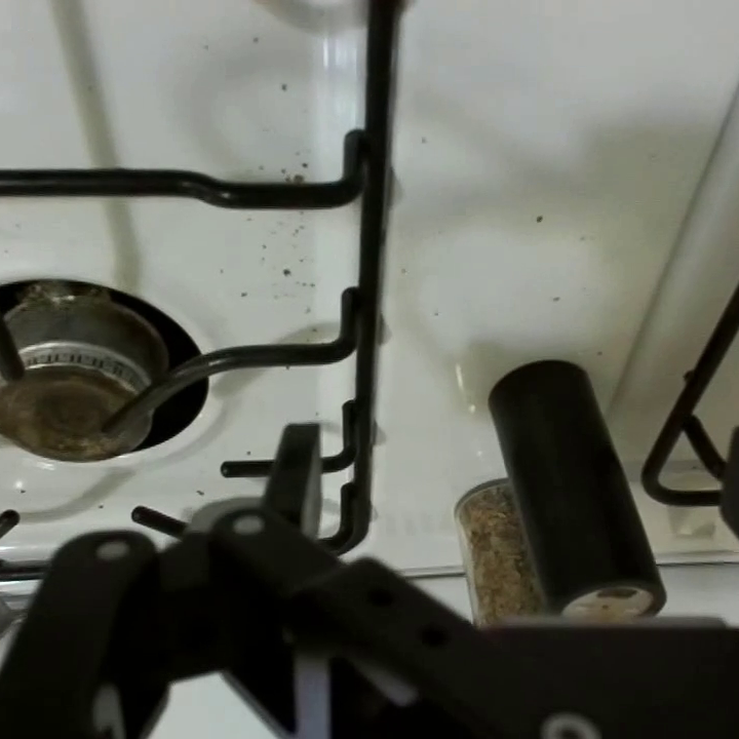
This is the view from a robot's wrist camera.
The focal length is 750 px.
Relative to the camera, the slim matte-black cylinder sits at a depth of 0.241 meters.
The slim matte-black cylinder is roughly 0.039 meters across.
